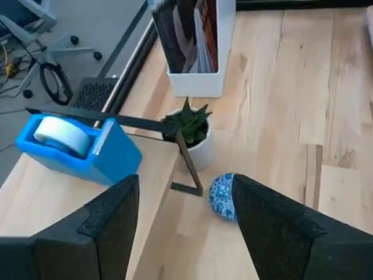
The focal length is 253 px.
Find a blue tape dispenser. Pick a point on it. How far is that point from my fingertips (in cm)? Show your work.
Where the fingertips would meet: pixel (188, 186), depth ≈ 11.0 cm
Blue tape dispenser: pixel (74, 144), depth ≈ 23.6 cm
Forward = object depth - fingertip depth = 23.6 - 11.0 = 12.6 cm
Right of the fingertips ≈ -9.6 cm
Down from the fingertips ≈ -1.7 cm
Distance = √(forward² + right² + down²) = √(12.6² + (-9.6)² + (-1.7)²) = 15.9 cm
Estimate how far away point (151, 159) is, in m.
0.26
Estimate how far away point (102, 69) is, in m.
1.91
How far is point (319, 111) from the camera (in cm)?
39.8
